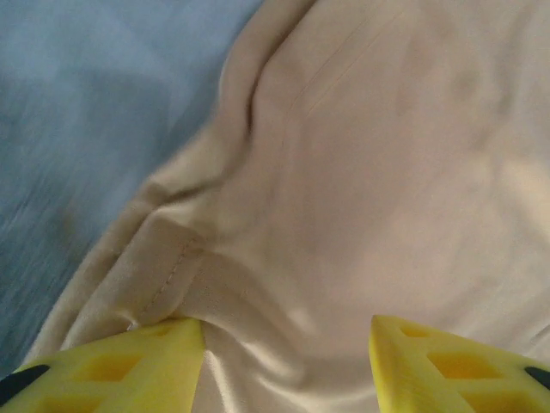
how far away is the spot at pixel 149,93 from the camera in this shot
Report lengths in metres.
About 0.076 m from the camera.
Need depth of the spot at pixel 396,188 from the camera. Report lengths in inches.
The camera is 4.5 in from the spot at pixel 396,188.
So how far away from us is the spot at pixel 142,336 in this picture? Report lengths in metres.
0.076 m from the camera.
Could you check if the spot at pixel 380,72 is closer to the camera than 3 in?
No
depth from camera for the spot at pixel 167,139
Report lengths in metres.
It's 0.079 m away.
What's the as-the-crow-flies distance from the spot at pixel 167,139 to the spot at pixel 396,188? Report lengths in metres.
Somewhere around 0.076 m.
